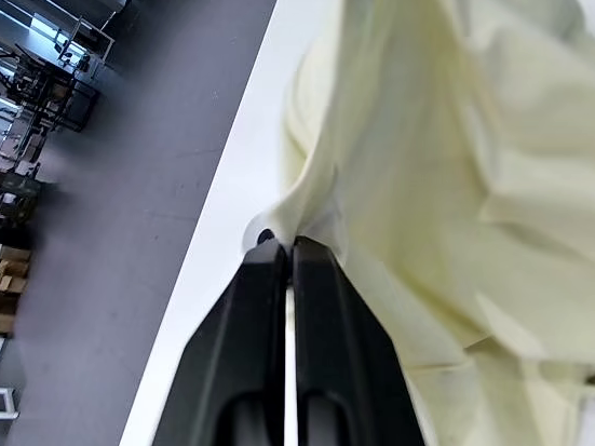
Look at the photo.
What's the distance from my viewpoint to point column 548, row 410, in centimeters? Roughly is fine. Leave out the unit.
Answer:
15
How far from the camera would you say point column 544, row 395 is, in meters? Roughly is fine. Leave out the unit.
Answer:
0.15
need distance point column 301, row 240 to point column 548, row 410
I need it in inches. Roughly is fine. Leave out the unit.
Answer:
6
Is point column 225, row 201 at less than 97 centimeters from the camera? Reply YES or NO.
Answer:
YES.
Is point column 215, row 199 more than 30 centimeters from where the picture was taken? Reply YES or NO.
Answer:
YES.
